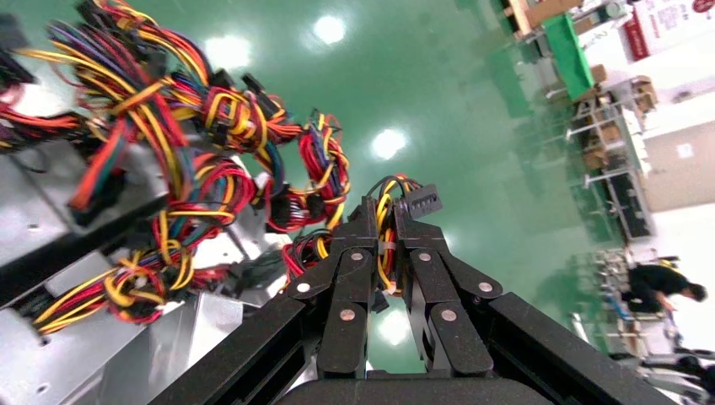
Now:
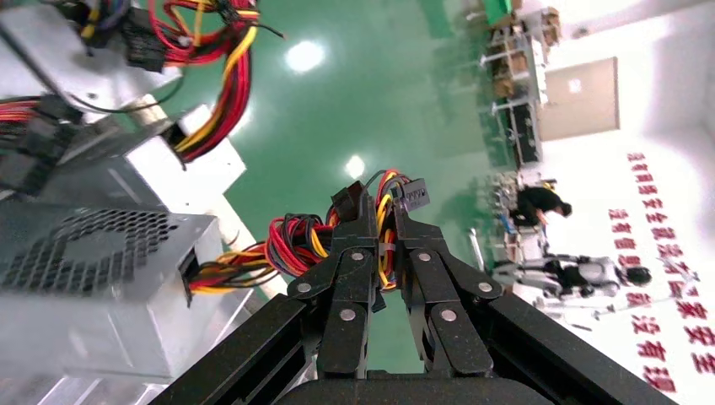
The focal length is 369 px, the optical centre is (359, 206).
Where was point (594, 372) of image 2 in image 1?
on the gripper
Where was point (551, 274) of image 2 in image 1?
[689, 375]
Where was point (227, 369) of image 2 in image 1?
on the gripper
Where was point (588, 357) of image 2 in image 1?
on the gripper
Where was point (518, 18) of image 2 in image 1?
[604, 90]
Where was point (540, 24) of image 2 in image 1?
[631, 92]
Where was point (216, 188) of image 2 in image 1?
hidden
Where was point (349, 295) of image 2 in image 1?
on the gripper
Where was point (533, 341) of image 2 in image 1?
on the gripper
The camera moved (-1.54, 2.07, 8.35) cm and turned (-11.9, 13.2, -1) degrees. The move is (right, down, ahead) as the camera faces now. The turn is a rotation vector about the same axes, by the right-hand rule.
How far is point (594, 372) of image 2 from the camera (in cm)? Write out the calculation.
Same point in image 1: it moves with the camera, so can't triangulate
Depth: about 7.3 cm
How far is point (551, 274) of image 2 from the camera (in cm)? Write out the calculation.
Same point in image 1: (689, 375)
Lens distortion: small
With the camera's turn undone = (689, 375) rotated by (11.9, -13.2, 1) degrees = (544, 276)
Disparity in x = 544 - 551 = -7 px, too small to triangulate
Depth: about 340.2 cm
